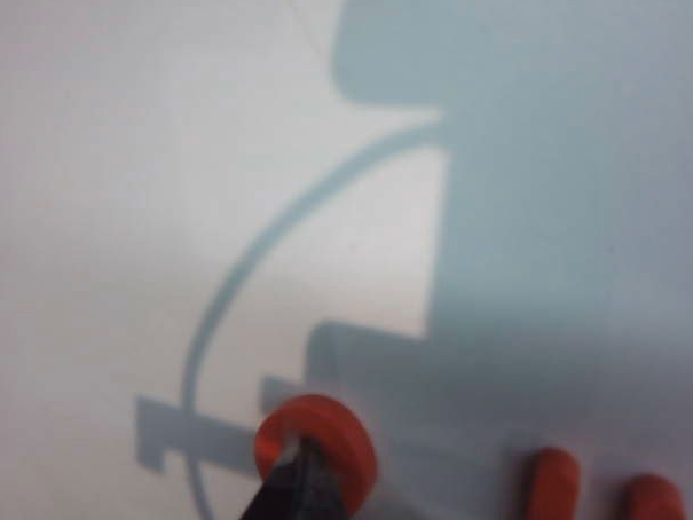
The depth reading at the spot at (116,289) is 0.113 metres.
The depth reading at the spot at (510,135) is 0.077 metres.
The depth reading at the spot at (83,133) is 0.108 metres.
